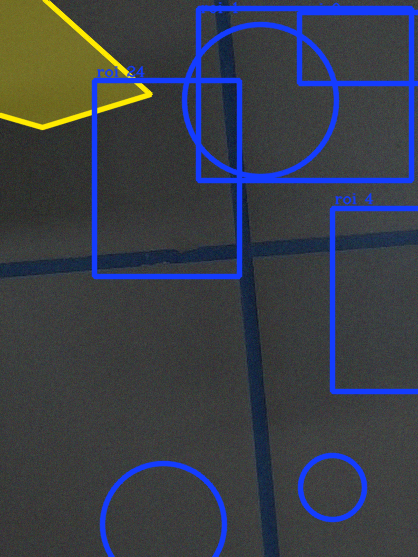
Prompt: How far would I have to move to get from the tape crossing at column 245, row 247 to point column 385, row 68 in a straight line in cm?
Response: 15.7

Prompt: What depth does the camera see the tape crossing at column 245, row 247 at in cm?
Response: 36.4

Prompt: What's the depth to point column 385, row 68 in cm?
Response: 36.8

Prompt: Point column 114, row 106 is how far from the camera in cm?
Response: 36.4

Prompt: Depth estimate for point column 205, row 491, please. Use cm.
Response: 36.1

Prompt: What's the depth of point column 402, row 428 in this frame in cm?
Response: 36.4

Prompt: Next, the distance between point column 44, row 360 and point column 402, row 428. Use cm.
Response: 24.4

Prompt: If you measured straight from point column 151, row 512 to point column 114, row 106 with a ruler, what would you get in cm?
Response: 27.4

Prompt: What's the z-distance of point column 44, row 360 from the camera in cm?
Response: 36.1

